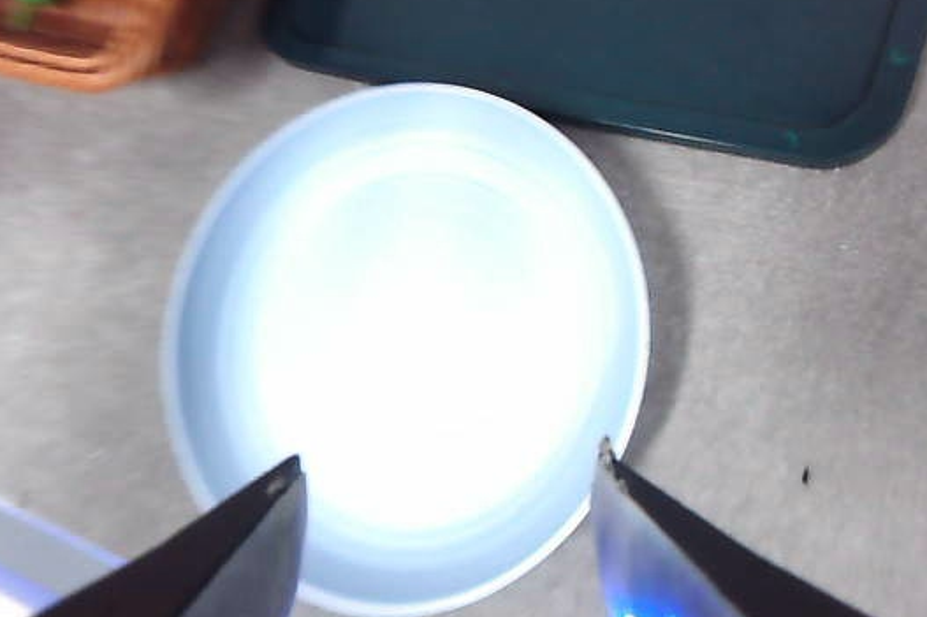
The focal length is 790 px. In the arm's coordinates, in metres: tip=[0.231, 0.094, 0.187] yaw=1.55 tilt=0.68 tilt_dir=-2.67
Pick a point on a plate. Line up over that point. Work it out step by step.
Plate: at (401, 343)
Where the gripper would land: (621, 505)
Offset right in the picture: about -0.085 m
Offset up in the picture: about 0.063 m
Picture right, in the arm's axes = (cos(yaw), sin(yaw)) = (cos(1.55), sin(1.55)) = (0.021, 1.000)
Picture up, in the arm's axes = (-sin(yaw), cos(yaw)) = (-1.000, 0.021)
Move = offset right * picture right + offset up * picture up = -0.085 * (0.021, 1.000) + 0.063 * (-1.000, 0.021) = (-0.065, -0.084) m
Goal = tip + move = (0.231, 0.094) + (-0.065, -0.084) = (0.166, 0.010) m
Length of the move = sqrt((-0.065)^2 + (-0.084)^2) = 0.106 m
Lined up to begin with (within 0.02 m)? 0.106 >= 0.02, so no
